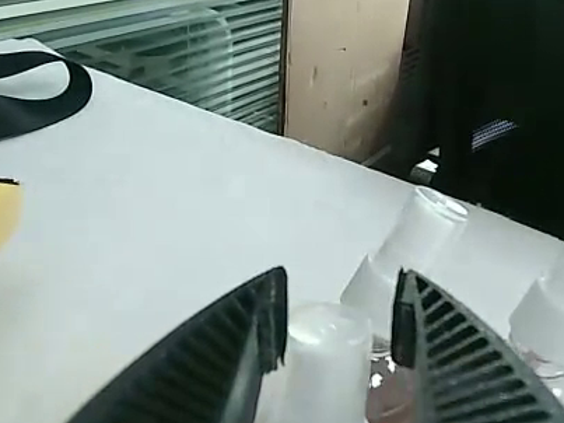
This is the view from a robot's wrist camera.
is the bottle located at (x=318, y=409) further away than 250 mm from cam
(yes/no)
No.
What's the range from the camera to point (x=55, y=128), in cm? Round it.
54 cm from the camera.
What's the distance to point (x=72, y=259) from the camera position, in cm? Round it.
It's about 39 cm away.
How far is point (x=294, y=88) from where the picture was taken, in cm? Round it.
The camera is 113 cm from point (x=294, y=88).
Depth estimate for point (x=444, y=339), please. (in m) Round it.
Estimated at 0.11 m.
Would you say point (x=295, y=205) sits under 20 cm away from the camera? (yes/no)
No.
